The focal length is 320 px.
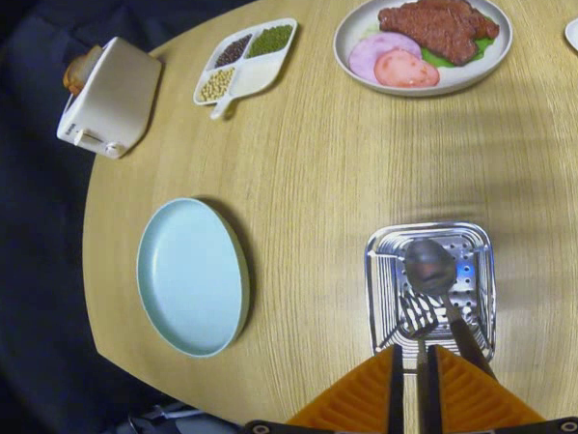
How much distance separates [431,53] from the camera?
0.910ft

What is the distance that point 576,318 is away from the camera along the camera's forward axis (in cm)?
17.5

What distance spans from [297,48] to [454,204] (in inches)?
13.19

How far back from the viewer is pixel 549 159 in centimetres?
20.9

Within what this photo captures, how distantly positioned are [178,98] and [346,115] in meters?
0.351

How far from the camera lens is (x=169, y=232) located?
42.2 centimetres

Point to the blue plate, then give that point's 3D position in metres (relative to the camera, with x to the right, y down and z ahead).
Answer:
(191,275), at (-0.132, 0.082, 0.394)

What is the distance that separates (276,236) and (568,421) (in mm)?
318

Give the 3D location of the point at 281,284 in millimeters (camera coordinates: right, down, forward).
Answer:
(-11, 81, 334)

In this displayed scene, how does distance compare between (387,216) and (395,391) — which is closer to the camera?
(395,391)

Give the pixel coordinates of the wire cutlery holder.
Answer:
(472, 281)

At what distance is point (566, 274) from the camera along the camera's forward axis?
18.7cm

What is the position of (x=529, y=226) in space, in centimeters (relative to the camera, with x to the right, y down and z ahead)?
(20.2, 0.9, 21.3)

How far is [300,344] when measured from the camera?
314 millimetres

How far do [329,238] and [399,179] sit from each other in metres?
0.095

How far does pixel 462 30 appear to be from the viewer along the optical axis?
0.809 ft

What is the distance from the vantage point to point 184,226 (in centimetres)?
40.8

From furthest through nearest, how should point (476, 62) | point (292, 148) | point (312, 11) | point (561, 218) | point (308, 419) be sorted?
point (312, 11)
point (292, 148)
point (476, 62)
point (561, 218)
point (308, 419)

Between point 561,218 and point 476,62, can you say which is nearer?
point 561,218
